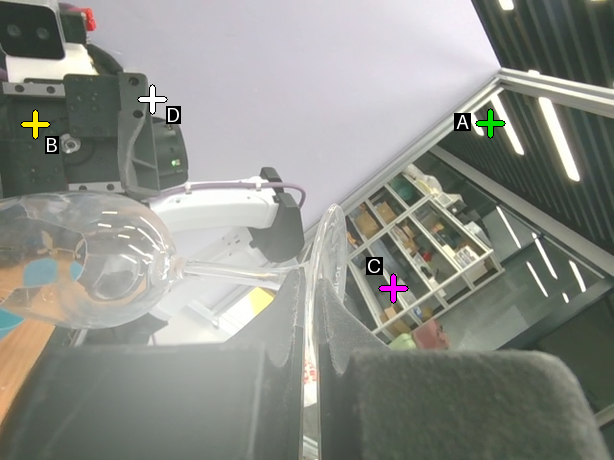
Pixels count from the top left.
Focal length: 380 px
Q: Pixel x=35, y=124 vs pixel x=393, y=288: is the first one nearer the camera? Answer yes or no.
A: yes
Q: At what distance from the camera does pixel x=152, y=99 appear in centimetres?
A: 74.1
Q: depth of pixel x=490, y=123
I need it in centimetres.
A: 425.7
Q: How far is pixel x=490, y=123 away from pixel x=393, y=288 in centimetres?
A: 226.8
